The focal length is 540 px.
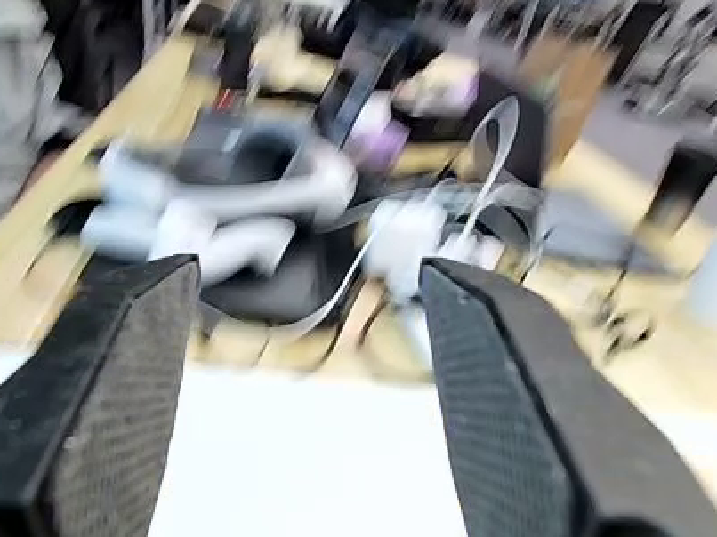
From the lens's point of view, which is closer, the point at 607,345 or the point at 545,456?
the point at 545,456

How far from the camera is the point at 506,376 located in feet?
0.217

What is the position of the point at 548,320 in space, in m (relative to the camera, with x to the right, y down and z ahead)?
(0.025, 0.007, 0.073)

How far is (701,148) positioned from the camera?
36.94 inches

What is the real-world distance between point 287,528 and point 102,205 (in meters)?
0.443

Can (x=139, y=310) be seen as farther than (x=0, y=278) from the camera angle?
No

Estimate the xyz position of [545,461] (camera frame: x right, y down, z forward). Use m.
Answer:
(0.019, 0.020, 0.058)

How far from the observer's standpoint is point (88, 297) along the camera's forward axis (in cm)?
7.1

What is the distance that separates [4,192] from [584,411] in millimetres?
1047

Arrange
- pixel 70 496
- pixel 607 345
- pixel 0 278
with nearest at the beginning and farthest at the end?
pixel 70 496 → pixel 0 278 → pixel 607 345

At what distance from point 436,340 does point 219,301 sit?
18.26 inches

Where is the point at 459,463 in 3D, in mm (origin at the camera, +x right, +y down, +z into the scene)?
(15, 29, 81)

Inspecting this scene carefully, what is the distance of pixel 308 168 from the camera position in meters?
0.645

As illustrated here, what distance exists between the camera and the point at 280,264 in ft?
1.969

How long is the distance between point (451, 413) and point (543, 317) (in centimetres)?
2.2

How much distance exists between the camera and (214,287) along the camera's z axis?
0.545 metres

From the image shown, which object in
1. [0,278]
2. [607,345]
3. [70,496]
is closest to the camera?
[70,496]

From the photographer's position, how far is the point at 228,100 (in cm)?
121.7

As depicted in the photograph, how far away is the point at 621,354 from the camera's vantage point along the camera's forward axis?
64.7cm

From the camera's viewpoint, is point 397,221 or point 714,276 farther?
point 714,276

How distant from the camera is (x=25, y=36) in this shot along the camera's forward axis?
82.7 cm

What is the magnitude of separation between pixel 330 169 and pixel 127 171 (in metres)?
0.238

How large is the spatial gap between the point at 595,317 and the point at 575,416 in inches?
27.33
